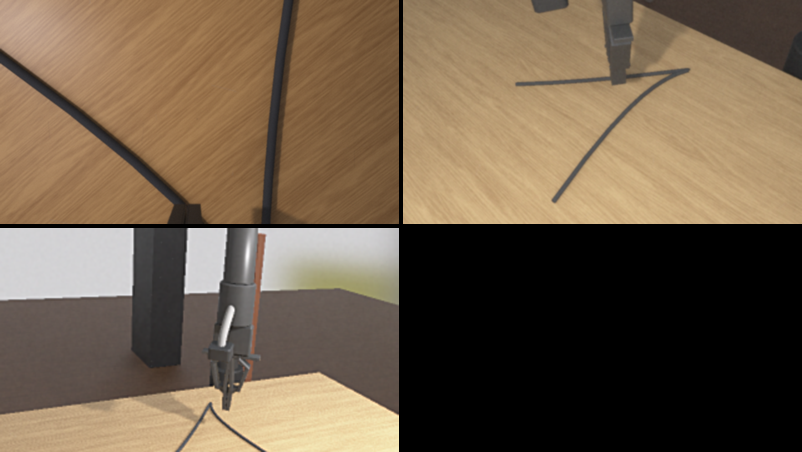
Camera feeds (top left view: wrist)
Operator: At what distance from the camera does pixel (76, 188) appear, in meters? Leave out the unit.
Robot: 0.187
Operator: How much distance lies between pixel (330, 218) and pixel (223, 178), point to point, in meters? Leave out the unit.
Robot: 0.088
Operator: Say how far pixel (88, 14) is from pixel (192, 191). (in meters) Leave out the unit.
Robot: 0.152
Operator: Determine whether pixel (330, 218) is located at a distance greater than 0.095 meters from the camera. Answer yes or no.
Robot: Yes.
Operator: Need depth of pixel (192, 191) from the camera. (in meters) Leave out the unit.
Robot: 0.186
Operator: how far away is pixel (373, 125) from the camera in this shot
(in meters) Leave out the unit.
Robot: 0.181
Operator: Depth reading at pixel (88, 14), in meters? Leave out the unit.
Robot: 0.175
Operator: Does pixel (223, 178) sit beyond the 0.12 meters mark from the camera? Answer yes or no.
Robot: Yes.
